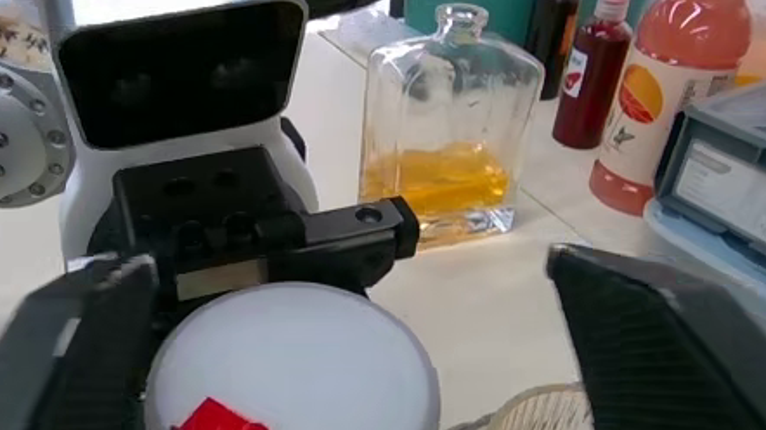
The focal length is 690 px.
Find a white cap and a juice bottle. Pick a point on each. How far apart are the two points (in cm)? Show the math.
White cap: at (309, 359), depth ≈ 9.3 cm
Juice bottle: at (690, 47), depth ≈ 41.0 cm
Difference across the image ≈ 27.2 cm
Depth difference = 41.0 − 9.3 = 31.7 cm
Straight-line distance = √(difference across the image² + depth difference²) = √(27.2² + 31.7²) = 41.8 cm
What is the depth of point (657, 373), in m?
0.073
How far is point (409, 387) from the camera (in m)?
0.090
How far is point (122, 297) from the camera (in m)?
0.084
